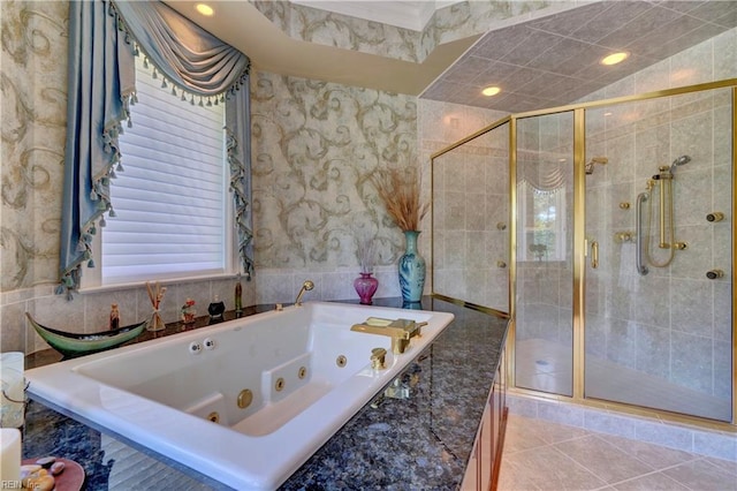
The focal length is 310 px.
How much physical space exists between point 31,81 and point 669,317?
3.65m

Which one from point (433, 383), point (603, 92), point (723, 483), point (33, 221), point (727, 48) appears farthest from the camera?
point (603, 92)

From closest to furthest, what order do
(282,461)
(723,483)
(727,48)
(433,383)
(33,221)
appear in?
1. (282,461)
2. (433,383)
3. (33,221)
4. (723,483)
5. (727,48)

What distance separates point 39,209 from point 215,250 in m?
0.85

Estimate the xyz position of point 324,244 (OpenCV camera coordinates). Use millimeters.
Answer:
(-335, -4, 2338)

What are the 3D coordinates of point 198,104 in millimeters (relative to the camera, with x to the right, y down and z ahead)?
(-984, -817, 1791)

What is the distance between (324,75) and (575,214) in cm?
200

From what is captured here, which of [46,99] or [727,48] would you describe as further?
[727,48]

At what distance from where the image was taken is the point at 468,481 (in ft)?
2.32

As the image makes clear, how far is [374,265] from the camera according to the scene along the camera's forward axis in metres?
2.47

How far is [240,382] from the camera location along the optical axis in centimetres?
146

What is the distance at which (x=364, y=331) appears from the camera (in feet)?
4.77

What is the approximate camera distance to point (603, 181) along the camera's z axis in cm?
242

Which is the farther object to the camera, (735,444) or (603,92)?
(603,92)

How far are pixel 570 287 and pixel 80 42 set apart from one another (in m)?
2.91

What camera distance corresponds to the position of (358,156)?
7.95ft

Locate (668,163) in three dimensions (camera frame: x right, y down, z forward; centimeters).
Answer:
(207, -57, 213)

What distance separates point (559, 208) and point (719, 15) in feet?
4.16

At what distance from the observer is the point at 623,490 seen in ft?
4.33

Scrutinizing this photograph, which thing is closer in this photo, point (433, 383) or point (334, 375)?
point (433, 383)

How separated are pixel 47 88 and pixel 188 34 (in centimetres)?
77

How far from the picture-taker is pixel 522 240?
2252 millimetres

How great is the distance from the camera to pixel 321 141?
2324 millimetres
